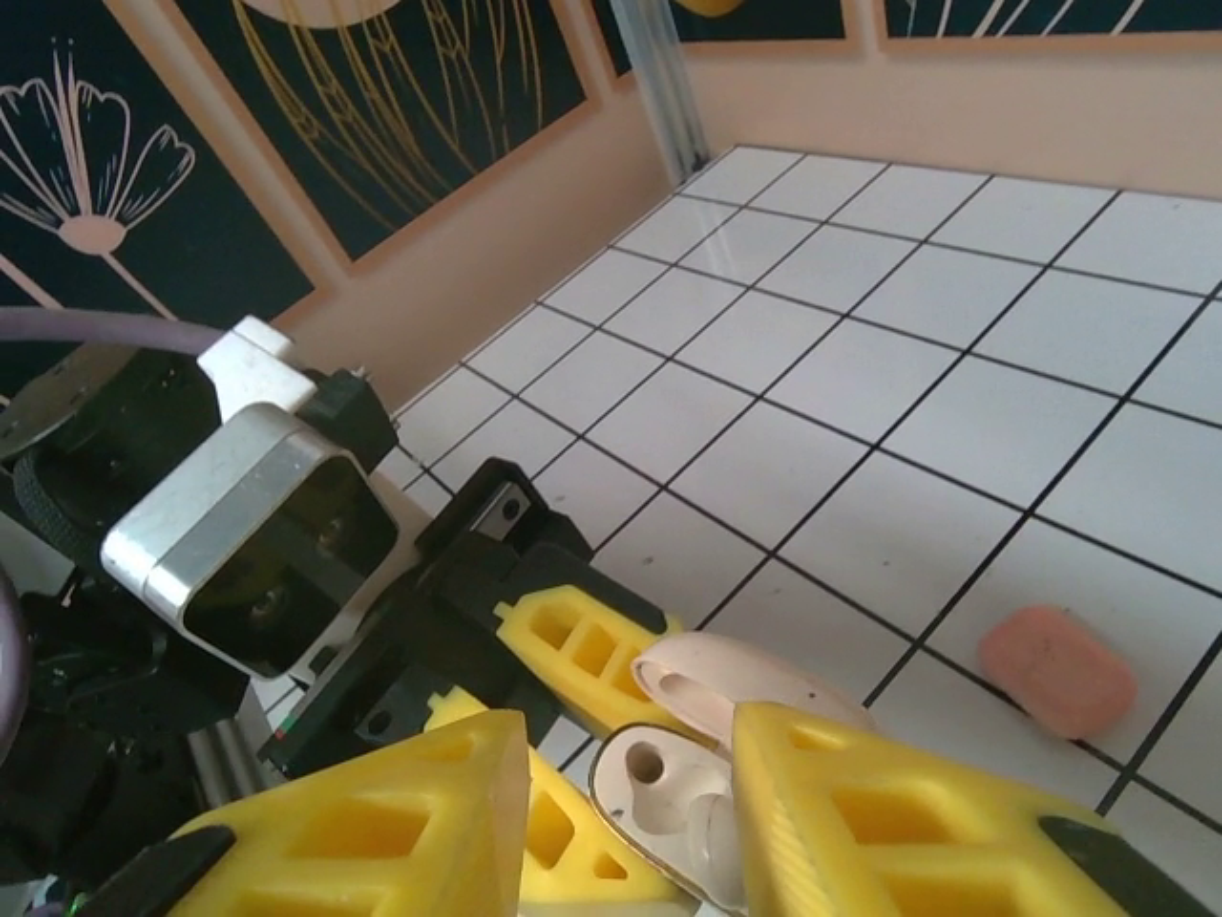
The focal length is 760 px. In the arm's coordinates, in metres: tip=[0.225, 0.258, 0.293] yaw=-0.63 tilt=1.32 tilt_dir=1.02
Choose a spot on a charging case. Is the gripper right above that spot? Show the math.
Charging case: pixel (659, 788)
Where the gripper would land: (727, 885)
Error right in the picture: about -0.011 m
Error up in the picture: about 0.018 m
Picture right, in the arm's axes = (cos(yaw), sin(yaw)) = (cos(-0.63), sin(-0.63)) = (0.808, -0.589)
Picture up, in the arm's axes = (-sin(yaw), cos(yaw)) = (0.589, 0.808)
Move = error right * picture right + error up * picture up = -0.011 * (0.808, -0.589) + 0.018 * (0.589, 0.808) = (0.002, 0.021) m
Goal = tip + move = (0.225, 0.258) + (0.002, 0.021) = (0.227, 0.279) m
Length of the move = sqrt(0.002^2 + 0.021^2) = 0.021 m
Lined up (within 0.02 m)? 0.021 >= 0.02, so no
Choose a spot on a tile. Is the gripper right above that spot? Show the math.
Tile: pixel (999, 428)
Where the gripper would land: (727, 885)
Error right in the picture: about 0.152 m
Error up in the picture: about 0.305 m
Picture right, in the arm's axes = (cos(yaw), sin(yaw)) = (cos(-0.63), sin(-0.63)) = (0.808, -0.589)
Picture up, in the arm's axes = (-sin(yaw), cos(yaw)) = (0.589, 0.808)
Move = error right * picture right + error up * picture up = 0.152 * (0.808, -0.589) + 0.305 * (0.589, 0.808) = (0.302, 0.157) m
Goal = tip + move = (0.225, 0.258) + (0.302, 0.157) = (0.527, 0.415) m
Length of the move = sqrt(0.302^2 + 0.157^2) = 0.340 m
Lined up (within 0.02 m)? 0.340 >= 0.02, so no
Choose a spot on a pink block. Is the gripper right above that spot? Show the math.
Pink block: pixel (1041, 658)
Where the gripper would land: (727, 885)
Error right in the picture: about 0.112 m
Error up in the picture: about 0.146 m
Picture right, in the arm's axes = (cos(yaw), sin(yaw)) = (cos(-0.63), sin(-0.63)) = (0.808, -0.589)
Picture up, in the arm's axes = (-sin(yaw), cos(yaw)) = (0.589, 0.808)
Move = error right * picture right + error up * picture up = 0.112 * (0.808, -0.589) + 0.146 * (0.589, 0.808) = (0.176, 0.052) m
Goal = tip + move = (0.225, 0.258) + (0.176, 0.052) = (0.401, 0.310) m
Length of the move = sqrt(0.176^2 + 0.052^2) = 0.184 m
Lined up (within 0.02 m)? 0.184 >= 0.02, so no
